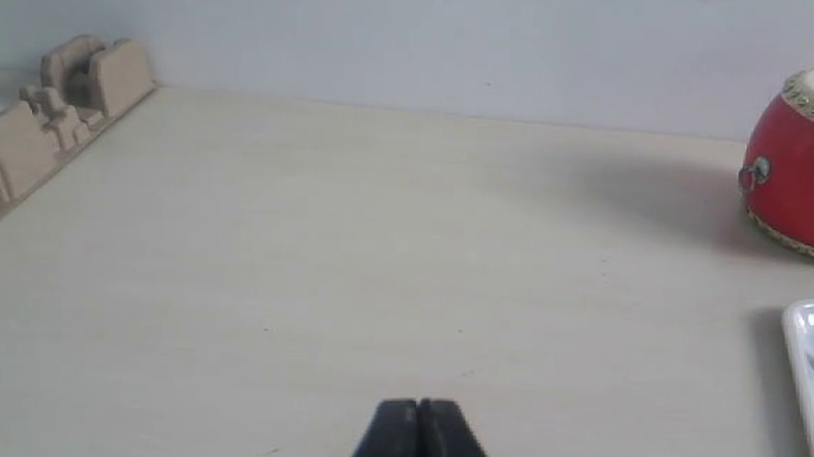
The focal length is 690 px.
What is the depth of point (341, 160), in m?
0.586
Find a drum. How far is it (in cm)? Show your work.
Position in the image: (804, 171)
Opposite edges: (803, 72), (803, 251)
Span in pixels = 251 - 72 = 179 px
True span ≈ 12.7 cm
Distance = focal length · true span / span in pixels = 690 · 12.7 / 179 = 49.0 cm
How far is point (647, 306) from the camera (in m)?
0.440
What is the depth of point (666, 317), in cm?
43.1
